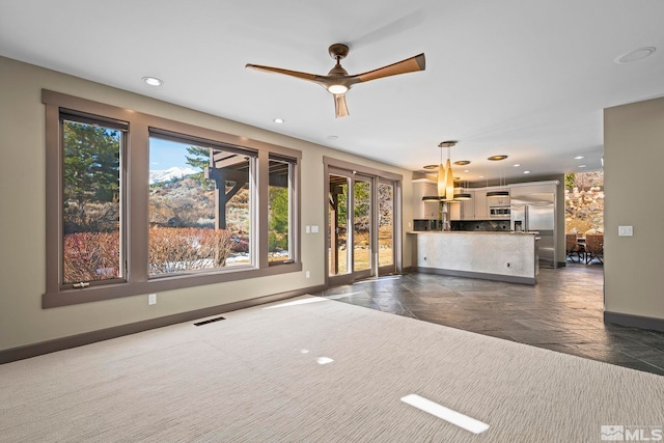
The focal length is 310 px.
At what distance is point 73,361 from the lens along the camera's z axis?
271cm

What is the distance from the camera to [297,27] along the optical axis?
2299mm

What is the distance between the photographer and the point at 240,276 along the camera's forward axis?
4406mm

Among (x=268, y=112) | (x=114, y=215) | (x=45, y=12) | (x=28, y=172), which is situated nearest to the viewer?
(x=45, y=12)

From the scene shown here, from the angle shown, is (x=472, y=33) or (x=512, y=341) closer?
(x=472, y=33)

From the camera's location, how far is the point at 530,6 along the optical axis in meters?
2.06

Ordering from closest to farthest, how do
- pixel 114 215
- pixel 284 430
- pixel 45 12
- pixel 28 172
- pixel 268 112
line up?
pixel 284 430
pixel 45 12
pixel 28 172
pixel 114 215
pixel 268 112

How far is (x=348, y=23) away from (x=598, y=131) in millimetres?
4753

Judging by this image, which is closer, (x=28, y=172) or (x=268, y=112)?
(x=28, y=172)

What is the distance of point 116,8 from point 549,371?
4.20 metres

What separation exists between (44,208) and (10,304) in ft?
2.93

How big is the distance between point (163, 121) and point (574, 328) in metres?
5.41

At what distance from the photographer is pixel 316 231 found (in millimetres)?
5551

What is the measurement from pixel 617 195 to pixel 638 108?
3.46 feet

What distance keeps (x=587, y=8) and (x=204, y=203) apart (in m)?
4.29

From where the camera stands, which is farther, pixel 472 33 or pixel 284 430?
pixel 472 33

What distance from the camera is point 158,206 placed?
3.78 m

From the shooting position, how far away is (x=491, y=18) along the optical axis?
219cm

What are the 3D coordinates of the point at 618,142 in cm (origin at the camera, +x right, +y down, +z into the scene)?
(355, -98, 379)

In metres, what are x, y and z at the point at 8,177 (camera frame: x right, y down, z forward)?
(-2.88, -0.39, 2.72)

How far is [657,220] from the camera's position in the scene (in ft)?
11.6

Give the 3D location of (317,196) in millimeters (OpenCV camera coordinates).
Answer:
(-256, -455, 5590)

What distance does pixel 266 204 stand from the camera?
4770 millimetres
